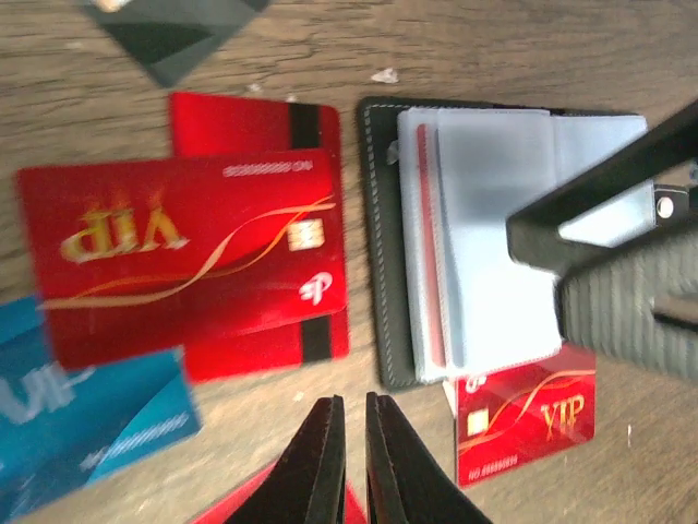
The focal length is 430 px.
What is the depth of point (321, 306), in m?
0.143
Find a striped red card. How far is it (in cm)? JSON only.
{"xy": [256, 126], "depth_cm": 13.2}
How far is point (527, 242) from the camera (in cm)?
12.8
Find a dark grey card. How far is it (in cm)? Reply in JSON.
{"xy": [175, 33], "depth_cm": 12.1}
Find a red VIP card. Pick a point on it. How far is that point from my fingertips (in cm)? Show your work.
Where the fingertips would meet: at (356, 421), depth: about 9.5 cm
Red VIP card: at (180, 257), depth: about 12.3 cm
Ahead = object depth - fingertip depth = 12.3 - 9.5 = 2.8 cm
Right of the fingertips: about -5.1 cm
Down from the fingertips: about -3.7 cm
Total distance = sqrt(ahead^2 + right^2 + down^2) = sqrt(2.8^2 + (-5.1)^2 + (-3.7)^2) = 6.9 cm
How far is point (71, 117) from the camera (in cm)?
11.2
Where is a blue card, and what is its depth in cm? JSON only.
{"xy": [87, 415], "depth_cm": 11.5}
